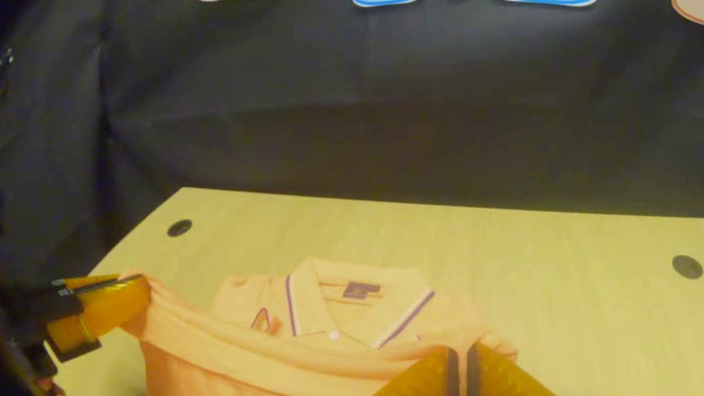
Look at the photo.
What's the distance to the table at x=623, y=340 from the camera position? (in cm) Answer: About 21.8 cm
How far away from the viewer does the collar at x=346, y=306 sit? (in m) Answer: About 0.348 m
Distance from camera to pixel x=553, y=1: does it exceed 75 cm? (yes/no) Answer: No
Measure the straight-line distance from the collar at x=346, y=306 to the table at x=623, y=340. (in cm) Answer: About 30.2 cm
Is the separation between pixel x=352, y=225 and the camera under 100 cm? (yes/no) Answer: Yes
